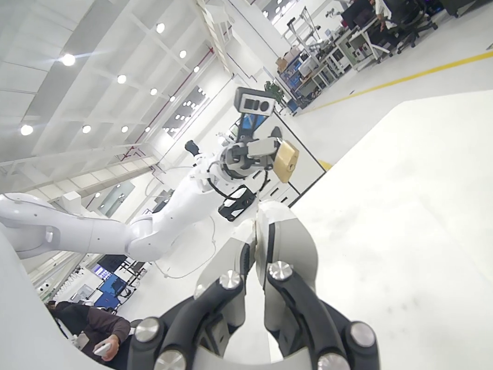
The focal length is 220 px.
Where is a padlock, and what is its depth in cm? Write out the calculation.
Pixel: (286, 161)
Edge pixels: (279, 178), (291, 145)
Span in the image = √((291 - 279)² + (178 - 145)²) = 35 px
Real span ≈ 4.6 cm
Depth = focal length · real span / span in the image = 220 · 4.6 / 35 = 28.9 cm
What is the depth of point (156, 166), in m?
6.374
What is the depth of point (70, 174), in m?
5.141
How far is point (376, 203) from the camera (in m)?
0.413
